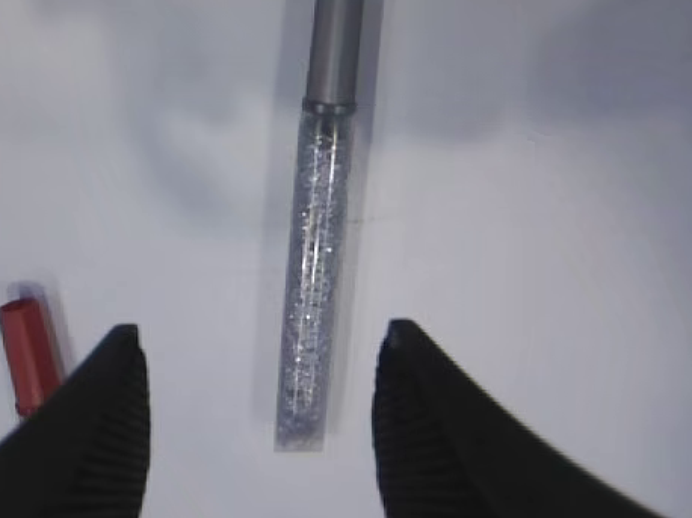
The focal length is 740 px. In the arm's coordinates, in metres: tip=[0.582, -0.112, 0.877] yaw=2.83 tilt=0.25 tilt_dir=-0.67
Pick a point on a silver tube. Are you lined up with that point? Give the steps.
Silver tube: pixel (324, 159)
Spot straight below the gripper: (320, 191)
Offset right in the picture ≈ 0.001 m
Offset up in the picture ≈ 0.009 m
Picture right, in the arm's axes = (cos(yaw), sin(yaw)) = (cos(2.83), sin(2.83)) = (-0.952, 0.307)
Picture up, in the arm's axes = (-sin(yaw), cos(yaw)) = (-0.307, -0.952)
Move = offset right · picture right + offset up · picture up = 0.001 · (-0.952, 0.307) + 0.009 · (-0.307, -0.952) = (-0.004, -0.008) m
New position = tip + move = (0.582, -0.112) + (-0.004, -0.008) = (0.578, -0.120) m
Distance to move = √((-0.004)² + (-0.008)²) = 0.009 m
Lined up (within 0.02 m)? 0.009 < 0.02, so yes
